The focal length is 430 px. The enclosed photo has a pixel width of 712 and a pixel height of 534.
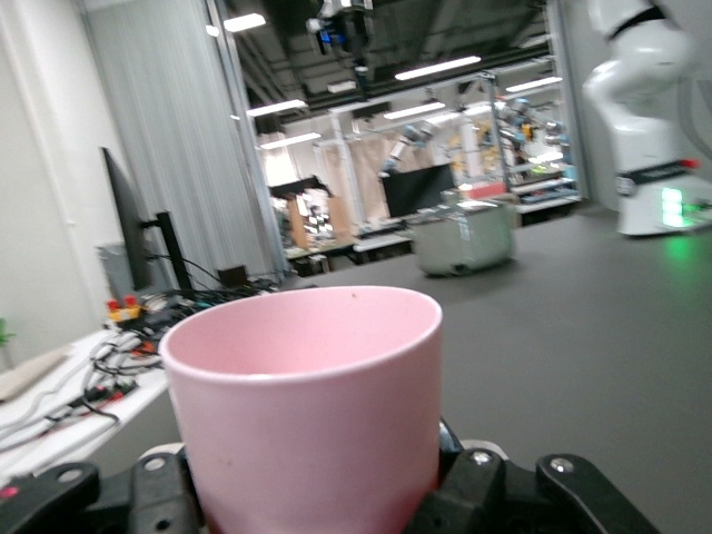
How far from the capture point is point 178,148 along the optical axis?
8.916ft

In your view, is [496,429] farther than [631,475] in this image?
Yes

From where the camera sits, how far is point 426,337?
9.5cm

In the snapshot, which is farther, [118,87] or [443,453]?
[118,87]

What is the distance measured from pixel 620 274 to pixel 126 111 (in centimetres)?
293.9

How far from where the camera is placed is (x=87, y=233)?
7.451 ft

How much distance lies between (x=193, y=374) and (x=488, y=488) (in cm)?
7.0

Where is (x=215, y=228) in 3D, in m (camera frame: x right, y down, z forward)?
(-0.930, -0.277, 2.775)

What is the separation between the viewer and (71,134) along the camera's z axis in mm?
2292

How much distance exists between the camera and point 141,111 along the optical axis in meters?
2.697

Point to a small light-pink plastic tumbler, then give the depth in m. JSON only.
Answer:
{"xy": [309, 406], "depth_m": 0.082}

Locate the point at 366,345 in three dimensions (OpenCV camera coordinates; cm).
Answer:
(0.2, 2.4, 14.3)

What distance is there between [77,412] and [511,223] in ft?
3.096

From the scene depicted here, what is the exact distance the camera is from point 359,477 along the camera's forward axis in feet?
0.289

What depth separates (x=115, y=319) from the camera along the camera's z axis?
159.0 centimetres

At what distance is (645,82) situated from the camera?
867 mm

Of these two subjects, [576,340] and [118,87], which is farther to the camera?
[118,87]

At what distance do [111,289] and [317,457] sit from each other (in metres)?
2.613
